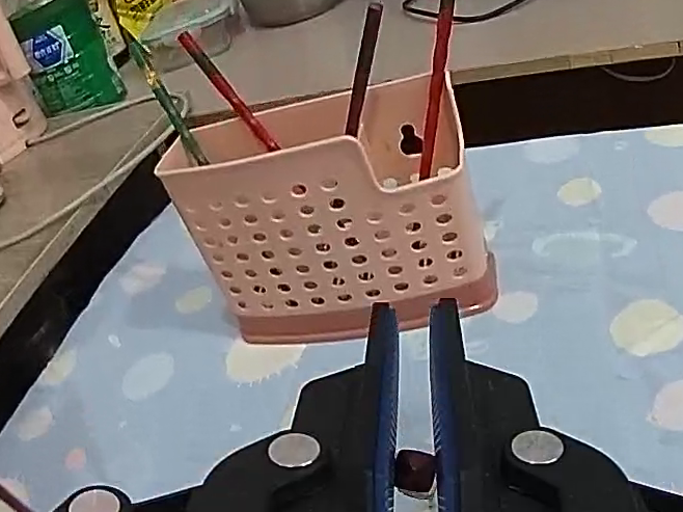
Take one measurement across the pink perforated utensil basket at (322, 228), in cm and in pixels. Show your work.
Physical size ~ 16.0 cm
Edge pixels: (297, 102), (354, 337)
Size in pixels = sqrt((354 - 297)**2 + (337 - 102)**2) = 242 px
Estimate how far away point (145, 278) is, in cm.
54.0
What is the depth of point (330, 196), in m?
0.370
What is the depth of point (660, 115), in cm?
75.3
